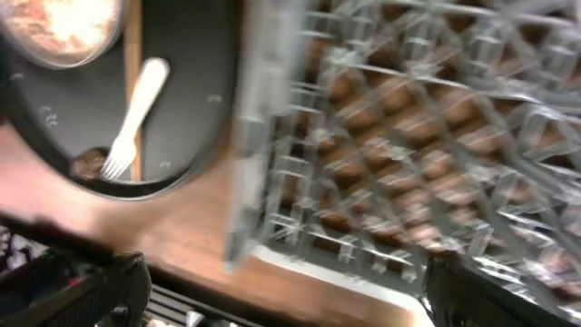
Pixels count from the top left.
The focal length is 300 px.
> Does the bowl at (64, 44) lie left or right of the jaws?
Left
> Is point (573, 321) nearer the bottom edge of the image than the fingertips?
Yes
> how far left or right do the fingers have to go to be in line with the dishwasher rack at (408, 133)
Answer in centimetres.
Right 11.3 centimetres
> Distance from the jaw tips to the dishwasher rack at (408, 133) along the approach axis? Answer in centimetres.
19.4 centimetres
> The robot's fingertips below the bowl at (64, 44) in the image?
Yes
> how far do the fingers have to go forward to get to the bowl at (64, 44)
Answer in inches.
11.8 inches
